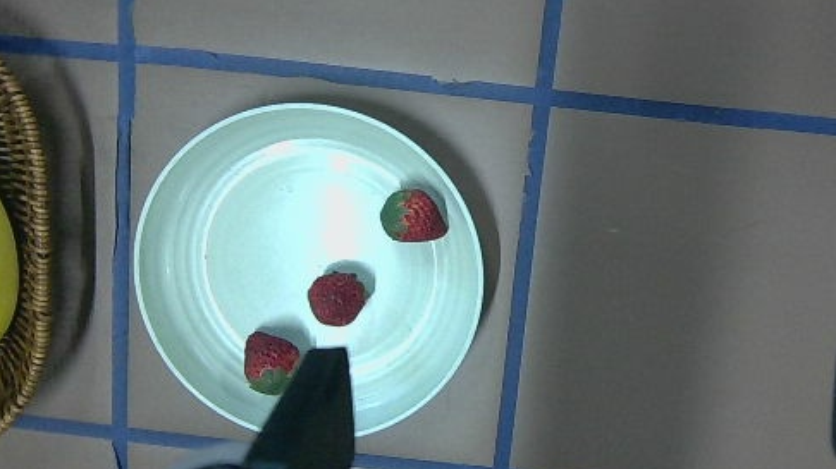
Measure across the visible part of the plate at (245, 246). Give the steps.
True size ≈ 19.8 cm
Opposite edges: (135, 255), (483, 281)
Size in pixels = √((483 − 135)² + (281 − 255)²) = 349 px
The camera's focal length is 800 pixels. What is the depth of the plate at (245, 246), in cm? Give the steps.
Distance = focal length × true size / size in pixels = 800 × 19.8 / 349 = 45.4 cm
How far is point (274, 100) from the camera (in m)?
0.46
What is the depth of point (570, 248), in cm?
47.1
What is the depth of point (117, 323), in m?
0.48
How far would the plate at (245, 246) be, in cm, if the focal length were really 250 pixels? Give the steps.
Distance = focal length × true size / size in pixels = 250 × 19.8 / 349 = 14.2 cm
